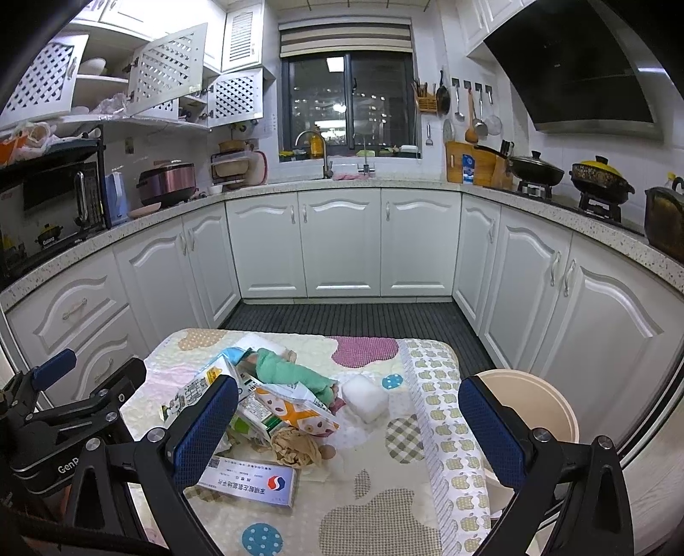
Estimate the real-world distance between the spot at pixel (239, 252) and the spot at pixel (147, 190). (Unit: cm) 70.5 cm
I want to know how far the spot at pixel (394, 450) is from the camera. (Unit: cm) 27.1 cm
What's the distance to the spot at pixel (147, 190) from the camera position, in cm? 97.9 cm
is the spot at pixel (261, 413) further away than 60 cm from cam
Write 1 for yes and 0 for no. 0
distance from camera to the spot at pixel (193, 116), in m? 1.213 m
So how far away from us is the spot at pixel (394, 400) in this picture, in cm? 34.0 cm
